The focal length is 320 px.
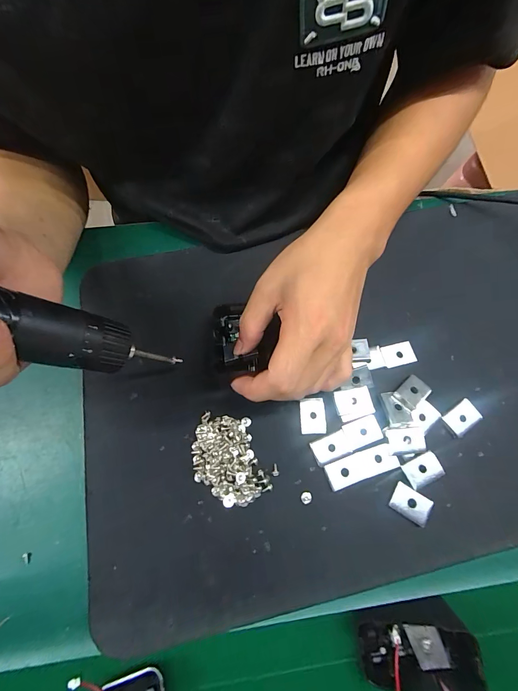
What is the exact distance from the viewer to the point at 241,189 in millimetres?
272

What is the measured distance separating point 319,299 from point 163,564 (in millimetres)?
211

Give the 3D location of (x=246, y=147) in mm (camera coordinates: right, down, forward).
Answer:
(-10, -148, 237)

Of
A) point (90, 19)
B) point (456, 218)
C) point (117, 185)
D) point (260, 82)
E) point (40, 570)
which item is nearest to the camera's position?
point (90, 19)

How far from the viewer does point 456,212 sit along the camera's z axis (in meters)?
0.33

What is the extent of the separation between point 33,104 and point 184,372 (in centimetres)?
21.2

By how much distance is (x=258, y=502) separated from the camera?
0.769 feet

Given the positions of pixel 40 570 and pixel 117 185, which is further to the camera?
pixel 117 185

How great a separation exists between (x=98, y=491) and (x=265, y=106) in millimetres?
294

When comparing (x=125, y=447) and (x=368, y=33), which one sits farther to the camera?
(x=125, y=447)

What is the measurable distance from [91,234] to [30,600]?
29.2 cm

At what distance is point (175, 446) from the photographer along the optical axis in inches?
9.78

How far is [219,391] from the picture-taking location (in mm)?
262

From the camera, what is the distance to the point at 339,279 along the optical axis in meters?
0.21

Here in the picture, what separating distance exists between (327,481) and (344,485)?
1.3cm

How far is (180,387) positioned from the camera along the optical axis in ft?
0.86

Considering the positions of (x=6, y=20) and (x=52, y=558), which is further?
(x=52, y=558)

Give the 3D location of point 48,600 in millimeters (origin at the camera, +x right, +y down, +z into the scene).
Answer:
(-143, 173, 214)

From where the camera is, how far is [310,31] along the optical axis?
0.17m

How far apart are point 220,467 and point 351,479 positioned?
100 mm

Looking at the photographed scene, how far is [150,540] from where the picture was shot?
226mm

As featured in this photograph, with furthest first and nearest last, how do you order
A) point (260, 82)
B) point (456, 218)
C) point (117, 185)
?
point (456, 218), point (117, 185), point (260, 82)

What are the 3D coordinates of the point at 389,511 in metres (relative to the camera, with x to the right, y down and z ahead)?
(0.097, 0.124, 0.237)
